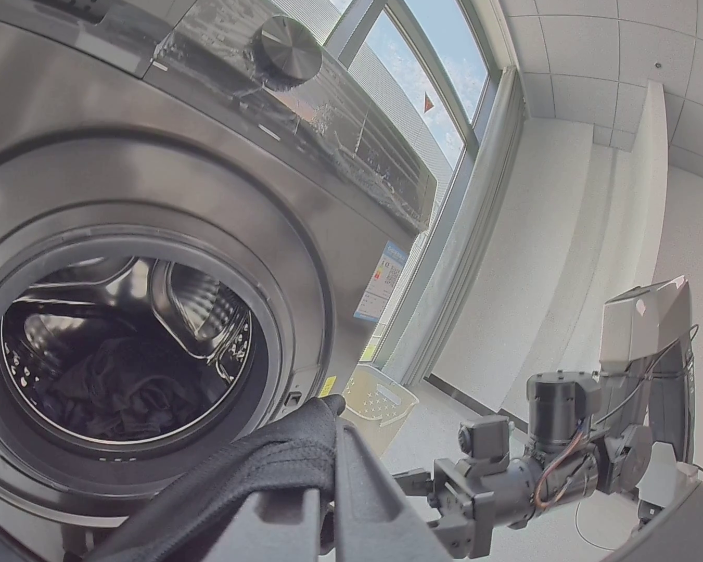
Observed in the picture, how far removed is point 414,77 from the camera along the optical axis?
1.347 metres

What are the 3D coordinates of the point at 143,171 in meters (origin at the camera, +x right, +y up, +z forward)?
(-0.144, 0.078, 0.148)

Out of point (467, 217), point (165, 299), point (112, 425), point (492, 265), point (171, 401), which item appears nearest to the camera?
point (112, 425)

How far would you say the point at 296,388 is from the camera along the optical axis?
340 millimetres

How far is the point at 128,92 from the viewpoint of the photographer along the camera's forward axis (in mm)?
114

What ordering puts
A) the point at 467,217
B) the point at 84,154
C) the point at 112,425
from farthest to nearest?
the point at 467,217 > the point at 112,425 > the point at 84,154

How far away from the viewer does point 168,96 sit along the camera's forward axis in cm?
13.3

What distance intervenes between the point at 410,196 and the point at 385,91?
4.126 ft

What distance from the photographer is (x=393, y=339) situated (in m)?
2.112

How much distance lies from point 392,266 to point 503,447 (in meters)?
0.258

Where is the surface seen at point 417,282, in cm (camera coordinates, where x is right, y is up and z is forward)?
(51.4, -1.4, 209.4)

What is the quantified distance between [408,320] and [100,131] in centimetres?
208.7

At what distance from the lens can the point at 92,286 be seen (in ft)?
1.080

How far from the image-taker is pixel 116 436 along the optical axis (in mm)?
249

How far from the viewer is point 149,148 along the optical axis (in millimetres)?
143

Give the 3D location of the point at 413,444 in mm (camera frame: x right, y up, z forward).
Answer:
(328, -817, 1231)

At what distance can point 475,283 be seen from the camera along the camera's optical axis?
7.756 ft

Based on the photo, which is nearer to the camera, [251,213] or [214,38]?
[214,38]

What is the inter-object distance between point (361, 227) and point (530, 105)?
9.559ft

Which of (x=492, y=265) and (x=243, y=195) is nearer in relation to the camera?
(x=243, y=195)

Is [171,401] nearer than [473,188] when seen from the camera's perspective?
Yes

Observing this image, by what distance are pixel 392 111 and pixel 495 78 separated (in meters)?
1.469

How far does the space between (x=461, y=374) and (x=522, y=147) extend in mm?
2216
